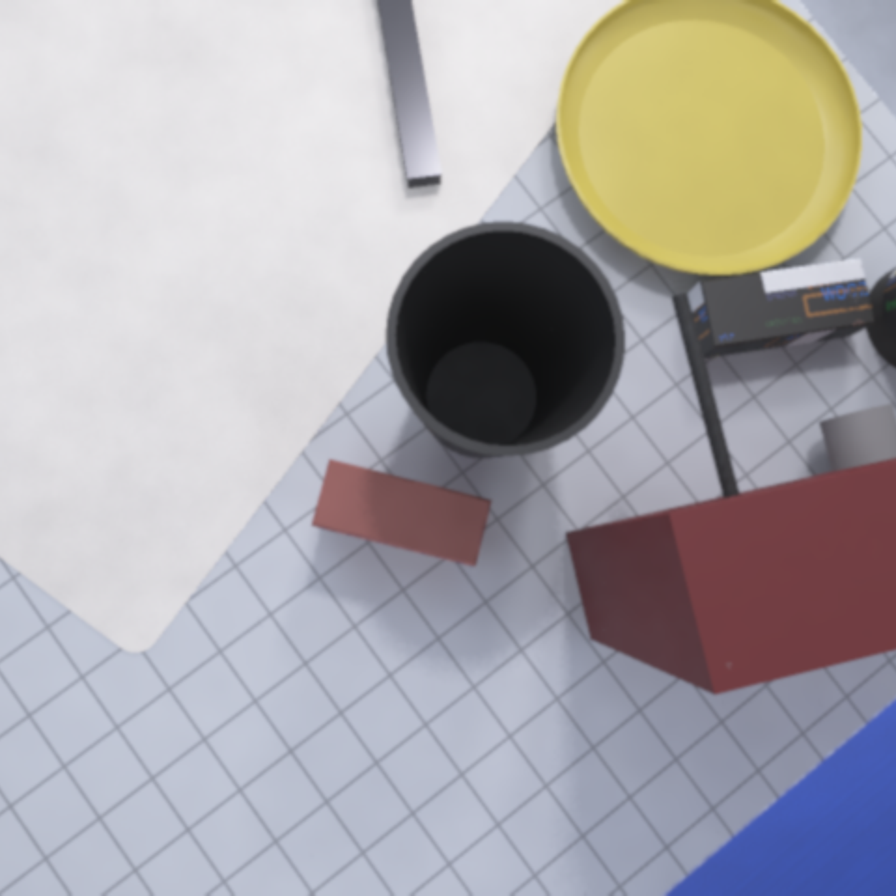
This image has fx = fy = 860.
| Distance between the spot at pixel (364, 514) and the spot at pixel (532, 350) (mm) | 94 |
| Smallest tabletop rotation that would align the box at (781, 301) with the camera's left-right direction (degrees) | 9 |
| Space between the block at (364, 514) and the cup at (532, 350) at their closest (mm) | 14 |
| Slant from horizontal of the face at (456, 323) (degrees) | 83 |
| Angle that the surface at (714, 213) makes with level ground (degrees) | 0 |
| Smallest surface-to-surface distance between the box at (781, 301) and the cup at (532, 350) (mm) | 65 |
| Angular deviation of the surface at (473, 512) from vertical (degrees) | 90 |
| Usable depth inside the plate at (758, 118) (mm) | 11 |
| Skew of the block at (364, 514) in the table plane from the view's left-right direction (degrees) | 14 |
